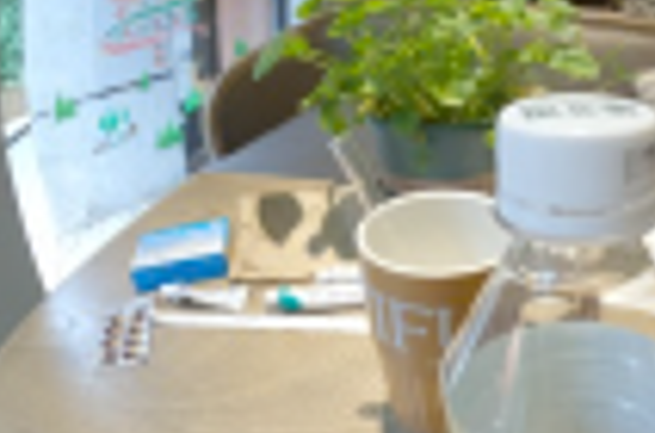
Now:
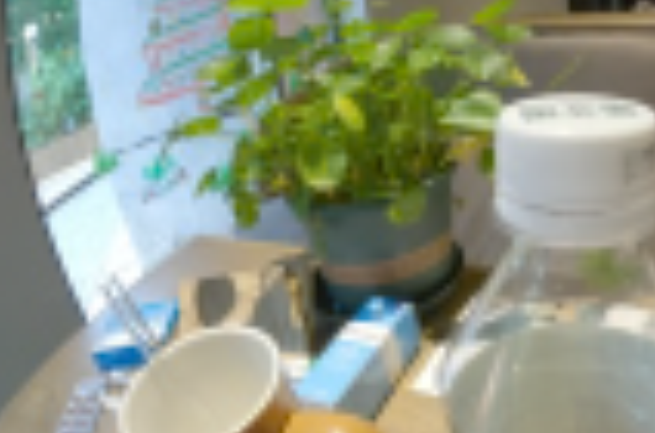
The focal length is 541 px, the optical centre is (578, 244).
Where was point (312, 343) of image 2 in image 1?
hidden
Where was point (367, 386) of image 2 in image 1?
hidden
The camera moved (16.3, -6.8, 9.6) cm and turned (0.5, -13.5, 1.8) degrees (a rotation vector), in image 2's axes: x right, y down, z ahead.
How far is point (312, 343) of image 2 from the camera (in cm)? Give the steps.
Same point in image 1: hidden, so can't triangulate
Depth by eye ≈ 39.9 cm
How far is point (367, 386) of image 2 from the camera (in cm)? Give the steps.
Same point in image 1: hidden, so can't triangulate
Depth by eye ≈ 33.4 cm
